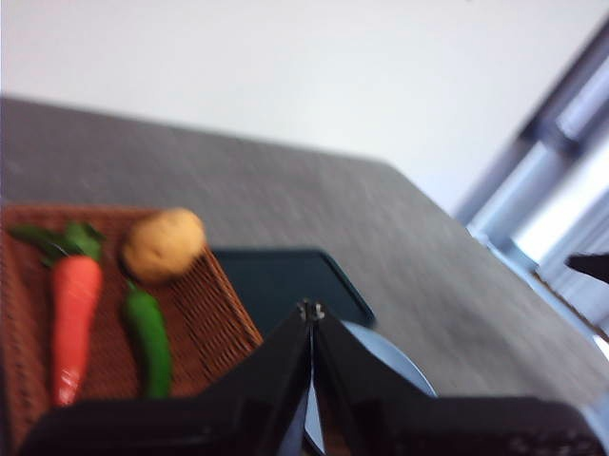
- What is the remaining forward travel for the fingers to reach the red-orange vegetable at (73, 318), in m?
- approx. 0.190 m
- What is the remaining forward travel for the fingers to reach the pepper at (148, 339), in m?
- approx. 0.200 m
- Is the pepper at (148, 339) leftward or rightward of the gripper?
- left
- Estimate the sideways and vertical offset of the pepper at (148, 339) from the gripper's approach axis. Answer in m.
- 0.139 m left, 0.148 m down
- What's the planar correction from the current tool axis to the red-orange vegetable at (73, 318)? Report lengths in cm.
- 19.3 cm left, 12.1 cm down
